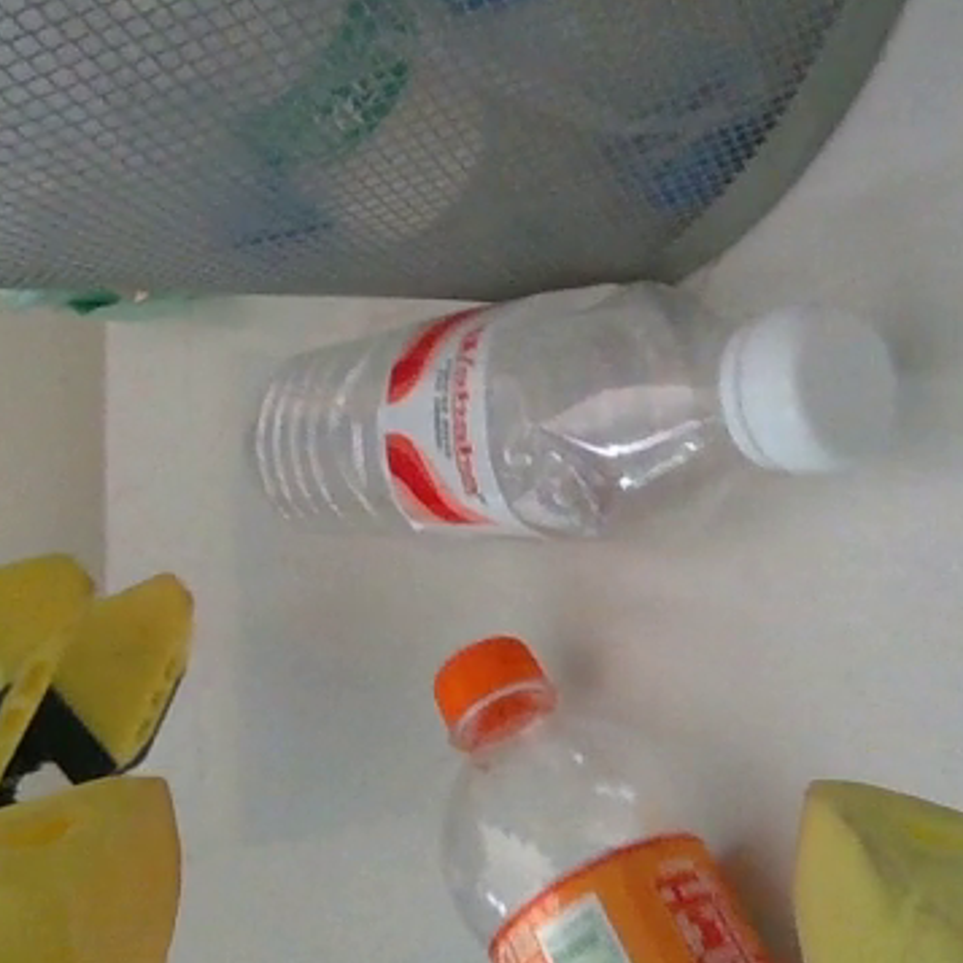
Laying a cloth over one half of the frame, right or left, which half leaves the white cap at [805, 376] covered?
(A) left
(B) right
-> (B) right
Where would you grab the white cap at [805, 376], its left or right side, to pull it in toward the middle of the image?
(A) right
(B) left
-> (B) left
